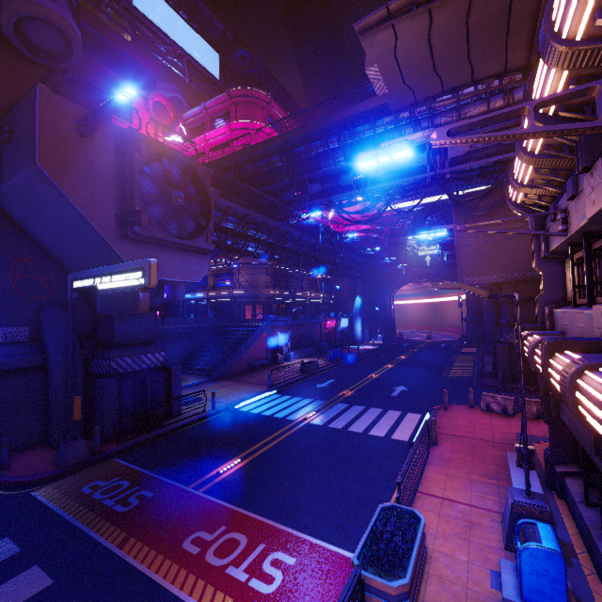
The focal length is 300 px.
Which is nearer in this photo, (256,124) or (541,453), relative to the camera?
(541,453)

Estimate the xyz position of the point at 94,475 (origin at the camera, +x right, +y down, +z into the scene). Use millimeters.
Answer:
(-7454, 6300, 10867)

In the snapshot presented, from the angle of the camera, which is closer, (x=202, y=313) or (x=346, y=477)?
(x=346, y=477)

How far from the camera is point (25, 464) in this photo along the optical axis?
1145 centimetres

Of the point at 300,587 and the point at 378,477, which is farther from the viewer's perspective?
the point at 378,477

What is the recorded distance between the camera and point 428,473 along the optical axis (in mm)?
10039

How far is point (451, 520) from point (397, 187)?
63.9 feet

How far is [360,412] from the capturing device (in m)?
16.9

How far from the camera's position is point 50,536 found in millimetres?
7863

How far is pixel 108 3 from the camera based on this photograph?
3259cm

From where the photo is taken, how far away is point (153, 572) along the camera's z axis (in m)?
6.68

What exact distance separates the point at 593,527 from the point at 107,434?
53.7 feet

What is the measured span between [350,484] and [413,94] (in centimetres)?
1309

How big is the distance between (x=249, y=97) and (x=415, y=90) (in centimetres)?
3998

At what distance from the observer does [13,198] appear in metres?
11.9

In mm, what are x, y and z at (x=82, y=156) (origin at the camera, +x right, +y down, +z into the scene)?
(-8026, -5299, 11047)

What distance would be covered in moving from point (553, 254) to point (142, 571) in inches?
523

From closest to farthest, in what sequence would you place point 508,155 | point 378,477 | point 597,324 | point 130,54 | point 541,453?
point 597,324 < point 378,477 < point 541,453 < point 508,155 < point 130,54

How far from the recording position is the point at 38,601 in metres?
6.06

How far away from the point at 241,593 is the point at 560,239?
428 inches

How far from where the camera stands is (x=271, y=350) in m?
32.8

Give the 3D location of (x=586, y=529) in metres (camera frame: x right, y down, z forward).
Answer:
(6.31, 5.04, 6.66)

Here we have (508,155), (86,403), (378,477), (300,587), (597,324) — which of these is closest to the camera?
(597,324)
